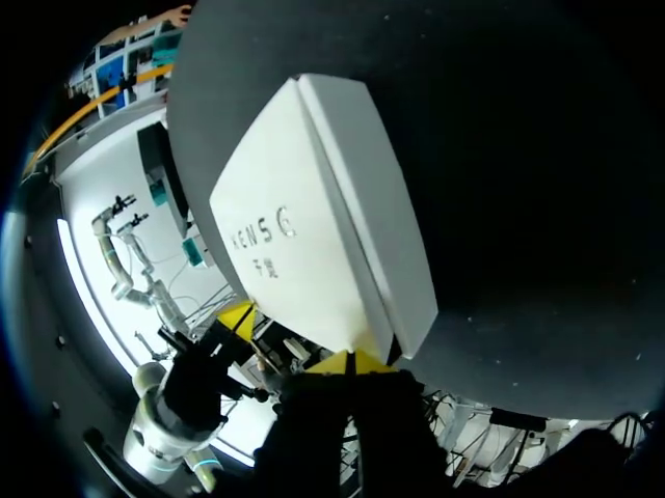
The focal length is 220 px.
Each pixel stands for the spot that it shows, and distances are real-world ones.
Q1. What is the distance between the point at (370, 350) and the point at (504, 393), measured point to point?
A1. approximately 5.2 inches

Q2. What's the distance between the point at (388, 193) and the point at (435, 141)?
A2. approximately 1.3 inches

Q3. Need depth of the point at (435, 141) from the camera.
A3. approximately 3.1 inches

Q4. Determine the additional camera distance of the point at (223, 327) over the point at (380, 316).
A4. approximately 4.0 inches

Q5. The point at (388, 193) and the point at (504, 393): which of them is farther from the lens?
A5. the point at (504, 393)

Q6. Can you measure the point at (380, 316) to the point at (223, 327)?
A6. approximately 7.2 inches

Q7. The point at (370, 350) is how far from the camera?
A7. approximately 3.9 inches

